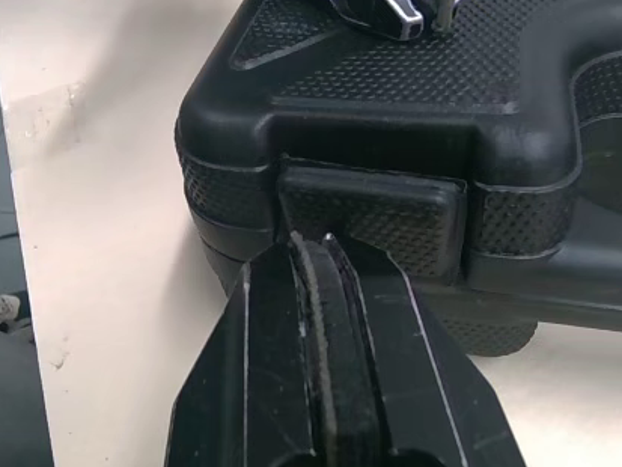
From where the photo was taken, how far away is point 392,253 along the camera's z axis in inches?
4.39

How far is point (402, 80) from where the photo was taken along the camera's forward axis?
0.103 meters

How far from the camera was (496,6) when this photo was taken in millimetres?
115

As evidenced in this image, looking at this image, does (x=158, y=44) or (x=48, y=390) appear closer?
(x=48, y=390)

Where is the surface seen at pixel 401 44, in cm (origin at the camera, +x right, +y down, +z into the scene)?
(1.7, -3.5, 11.0)

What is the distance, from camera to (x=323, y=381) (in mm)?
63

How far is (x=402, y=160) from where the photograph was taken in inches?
4.03

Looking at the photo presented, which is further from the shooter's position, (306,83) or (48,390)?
(48,390)

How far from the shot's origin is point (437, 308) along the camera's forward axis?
12.1cm

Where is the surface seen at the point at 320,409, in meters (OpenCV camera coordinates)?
(0.001, 0.018, 0.061)

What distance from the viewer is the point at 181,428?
0.195ft

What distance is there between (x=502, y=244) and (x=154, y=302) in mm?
85

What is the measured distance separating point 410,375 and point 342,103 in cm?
5.3

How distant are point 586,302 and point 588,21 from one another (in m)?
0.053

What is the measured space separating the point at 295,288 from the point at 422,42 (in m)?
0.059

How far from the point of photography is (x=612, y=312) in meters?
0.110

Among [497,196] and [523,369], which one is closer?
[497,196]
